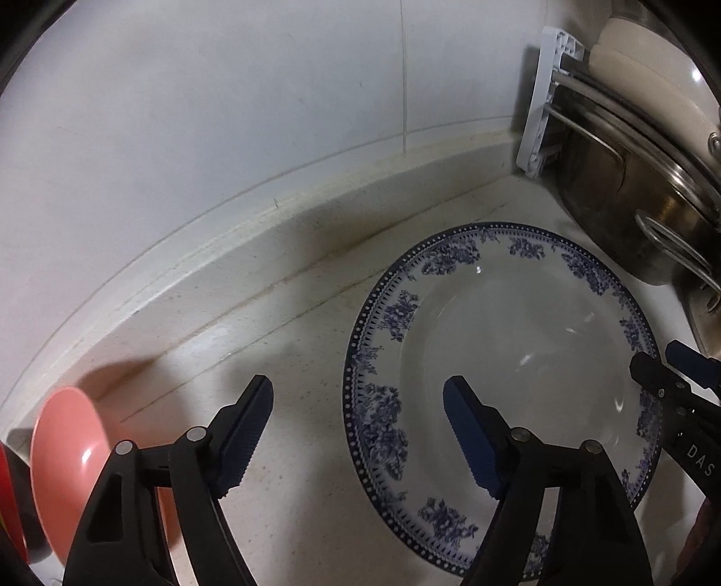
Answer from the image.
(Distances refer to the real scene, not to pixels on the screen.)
pixel 426,399–pixel 212,472 distance - 9.5 centimeters
pixel 540,314–pixel 360,384 distance - 11.4 centimeters
pixel 280,202–pixel 284,93 distance - 6.0 centimeters
pixel 556,262 distance to camera - 15.1 centimeters
additional distance pixel 360,384 beyond pixel 212,472 - 5.7 centimeters
pixel 284,93 depth - 9.9 centimeters
